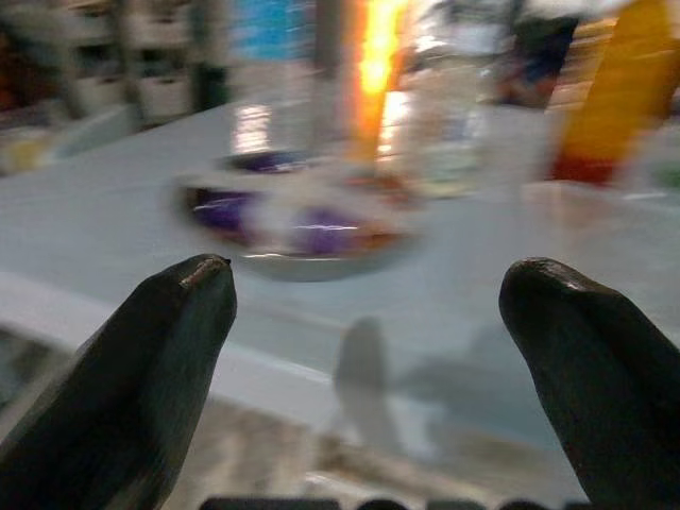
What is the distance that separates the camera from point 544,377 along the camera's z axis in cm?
8.4

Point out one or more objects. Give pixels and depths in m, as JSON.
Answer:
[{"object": "plate", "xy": [299, 218], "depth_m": 0.261}]

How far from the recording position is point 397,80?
352 mm

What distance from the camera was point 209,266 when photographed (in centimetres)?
8.9

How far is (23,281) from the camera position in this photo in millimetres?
240

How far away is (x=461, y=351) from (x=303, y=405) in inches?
3.34

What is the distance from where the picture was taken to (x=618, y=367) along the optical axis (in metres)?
0.064

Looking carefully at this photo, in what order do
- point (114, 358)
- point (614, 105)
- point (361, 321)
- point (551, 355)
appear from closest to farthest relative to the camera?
point (114, 358)
point (551, 355)
point (361, 321)
point (614, 105)

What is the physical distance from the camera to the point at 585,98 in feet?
1.089

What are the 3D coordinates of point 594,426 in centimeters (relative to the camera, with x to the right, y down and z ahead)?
(4.0, 2.8, 6.9)

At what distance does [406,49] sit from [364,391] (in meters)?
0.271

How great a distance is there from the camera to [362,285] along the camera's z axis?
0.261 metres

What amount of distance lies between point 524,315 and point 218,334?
0.066m

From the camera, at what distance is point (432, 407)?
193 millimetres

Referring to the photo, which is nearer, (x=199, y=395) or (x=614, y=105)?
(x=199, y=395)

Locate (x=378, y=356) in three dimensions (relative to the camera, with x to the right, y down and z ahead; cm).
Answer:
(1.7, 5.2, 21.6)

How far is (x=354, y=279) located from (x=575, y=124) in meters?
0.230

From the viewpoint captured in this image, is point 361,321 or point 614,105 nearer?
point 361,321
